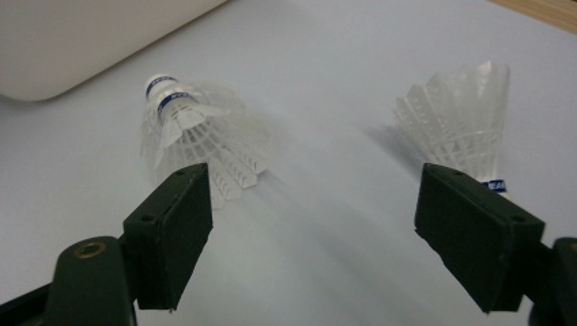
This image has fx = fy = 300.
For this image, is the spot at pixel 187,25 less than 20 centimeters away from the camera? Answer yes or no.
Answer:
No.
For this photo, is the spot at pixel 387,99 or the spot at pixel 361,170 closer to the camera?
Answer:
spot at pixel 361,170
Camera-to-spot at pixel 128,21 range? I need it in cm. A rough figure will do. Just the number.
Answer:
22
Depth to the spot at pixel 395,87, please. I need it in cm. A rough figure will do. Just the number.
Answer:
22
So is the spot at pixel 362,67 further from the camera than 15 centimeters, would you say? Answer yes or no.
Answer:
Yes.
Looking at this photo, what's the depth of the spot at pixel 391,116? I need it in cm. A rough figure will do. Just the number.
Answer:
21
